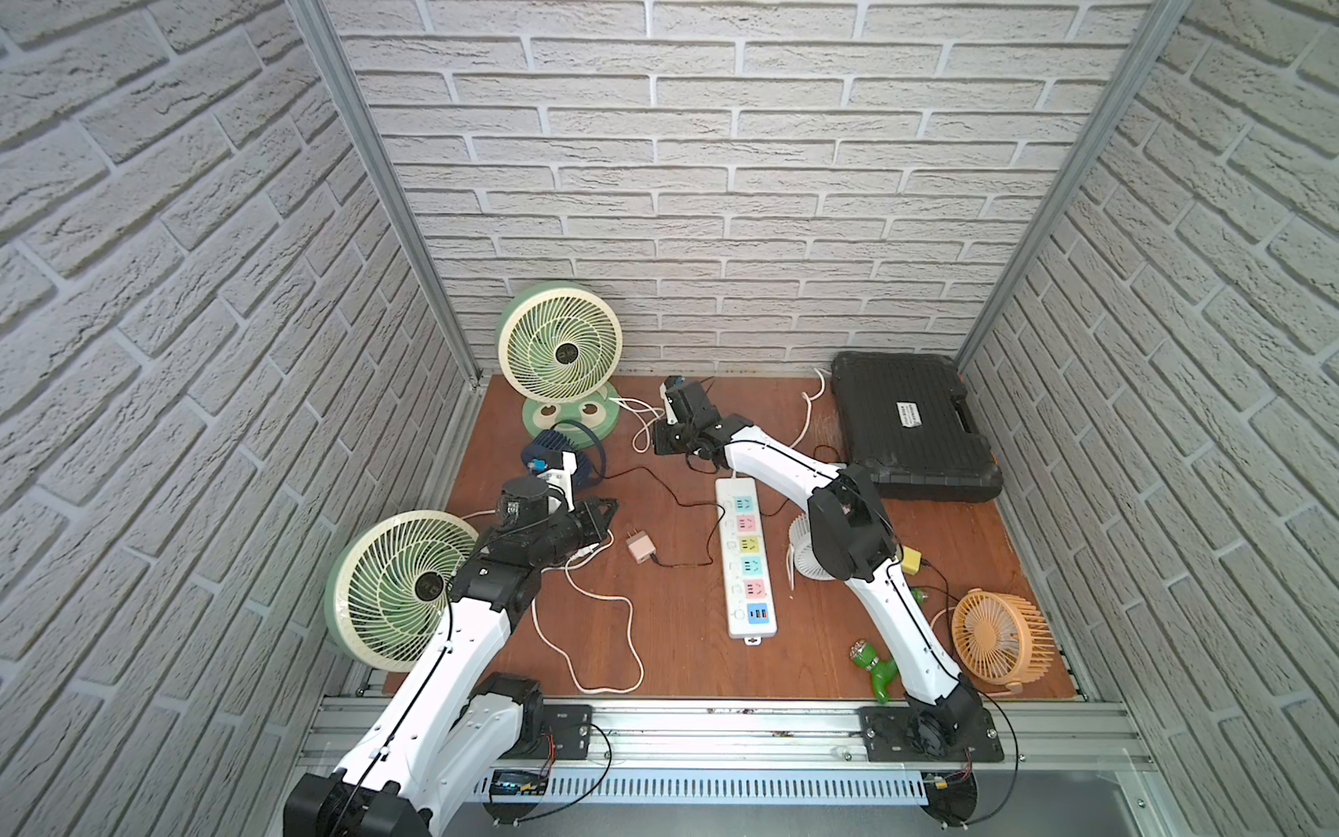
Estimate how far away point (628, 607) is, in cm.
86.5
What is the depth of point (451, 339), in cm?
114.4
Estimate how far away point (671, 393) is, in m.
0.834
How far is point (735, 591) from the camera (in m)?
0.864
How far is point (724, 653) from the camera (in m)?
0.832
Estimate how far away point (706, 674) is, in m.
0.814
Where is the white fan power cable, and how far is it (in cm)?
(637, 437), 110.7 cm
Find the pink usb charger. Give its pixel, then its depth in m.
(640, 544), 0.927 m
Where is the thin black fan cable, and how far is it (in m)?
(626, 472), 1.014 m
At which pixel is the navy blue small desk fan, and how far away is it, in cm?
(547, 446), 93.6 cm
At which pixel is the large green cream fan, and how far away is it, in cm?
(387, 586), 72.2 cm
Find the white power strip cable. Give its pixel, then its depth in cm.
(814, 398), 118.2 cm
